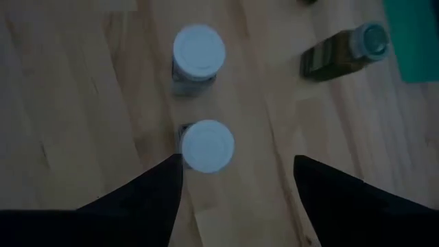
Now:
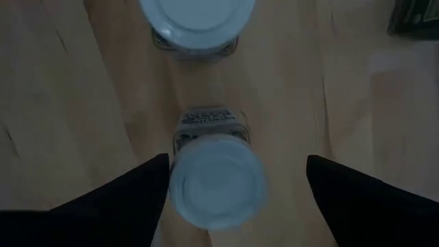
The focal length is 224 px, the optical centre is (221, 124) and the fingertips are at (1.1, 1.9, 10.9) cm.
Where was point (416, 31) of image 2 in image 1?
[314, 76]
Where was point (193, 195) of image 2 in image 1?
[193, 150]
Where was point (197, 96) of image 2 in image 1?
[186, 118]
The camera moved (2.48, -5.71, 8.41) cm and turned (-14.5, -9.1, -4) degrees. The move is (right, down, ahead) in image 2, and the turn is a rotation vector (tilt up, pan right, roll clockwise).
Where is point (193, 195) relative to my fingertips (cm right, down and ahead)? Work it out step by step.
Match in image 1: (193, 150)
Lens distortion: small
With the camera's turn undone = (193, 150) rotated by (14.5, 9.1, 4) degrees = (229, 92)
Parallax in y = 92 − 195 = -103 px
Pixels from centre = 92 − 124 = -32 px
Depth = (focal length × move down − pixels from centre × move ahead) ÷ parallax = (224 × (-5.71) − (-32) × 8.41) ÷ (-103) = (-1279.04 − (-269.12)) ÷ (-103) = -1009.92 ÷ (-103) = 9.8 cm
Right of the camera = (x − centre x) × depth ÷ focal length = (193 − 221) × 9.8 ÷ 224 = -1.2 cm
Down from the camera = (y − centre y) × depth ÷ focal length = (195 − 124) × 9.8 ÷ 224 = 3.1 cm
From the fingertips = (right, down, depth) − fingertips = (-1.2, 3.1, 9.8) − (1.1, 1.9, 10.9) = (-2.3, 1.2, -1.1) cm
Would closing now pinch that exact spot? maybe
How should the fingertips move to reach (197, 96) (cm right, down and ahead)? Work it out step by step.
Match in image 1: (186, 118)
Lens distortion: small
With the camera's turn undone = (186, 118) rotated by (14.5, 9.1, 4) degrees = (224, 59)
Parallax in y = 59 − 96 = -37 px
Pixels from centre = 59 − 124 = -65 px
Depth = (focal length × move down − pixels from centre × move ahead) ÷ parallax = (224 × (-5.71) − (-65) × 8.41) ÷ (-37) = (-1279.04 − (-546.65)) ÷ (-37) = -732.39 ÷ (-37) = 19.8 cm
Right of the camera = (x − centre x) × depth ÷ focal length = (197 − 221) × 19.8 ÷ 224 = -2.1 cm
Down from the camera = (y − centre y) × depth ÷ focal length = (96 − 124) × 19.8 ÷ 224 = -2.5 cm
From the fingertips = (right, down, depth) − fingertips = (-2.1, -2.5, 19.8) − (1.1, 1.9, 10.9) = (-3.2, -4.4, 8.9) cm
Would closing now pinch that exact spot? no
